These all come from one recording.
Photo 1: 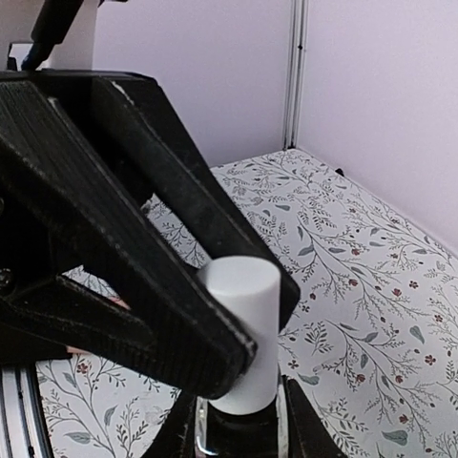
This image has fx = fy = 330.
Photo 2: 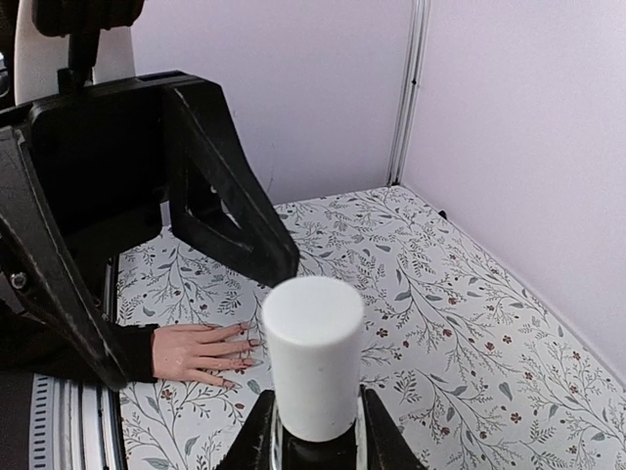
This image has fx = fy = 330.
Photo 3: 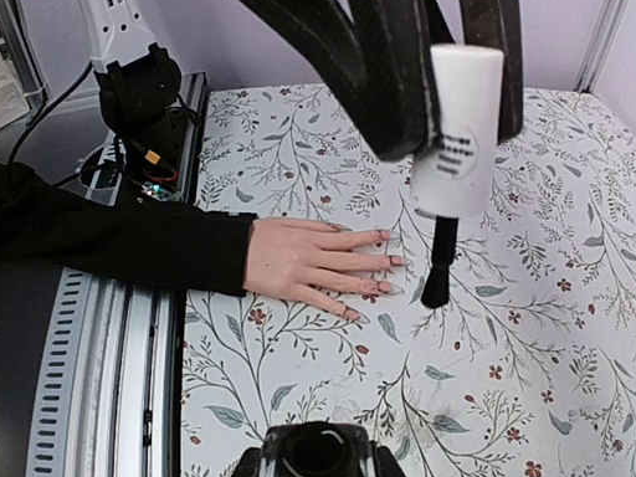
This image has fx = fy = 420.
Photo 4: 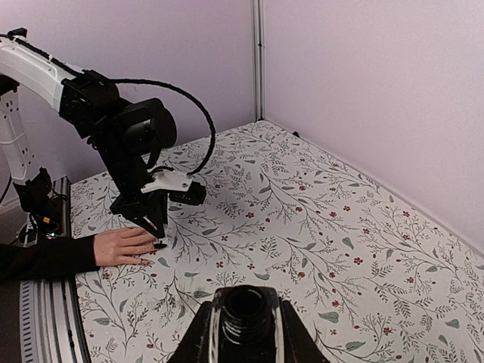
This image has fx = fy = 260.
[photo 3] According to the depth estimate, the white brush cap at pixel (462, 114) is 65 mm from the camera.
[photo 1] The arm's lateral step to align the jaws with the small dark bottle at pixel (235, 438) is 2 mm to the left.
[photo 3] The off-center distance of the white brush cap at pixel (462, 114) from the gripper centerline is 24 mm to the right.
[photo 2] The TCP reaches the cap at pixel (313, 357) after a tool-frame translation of 2 mm to the left, 52 mm up and 29 mm back.
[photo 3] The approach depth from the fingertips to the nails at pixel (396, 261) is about 284 mm.
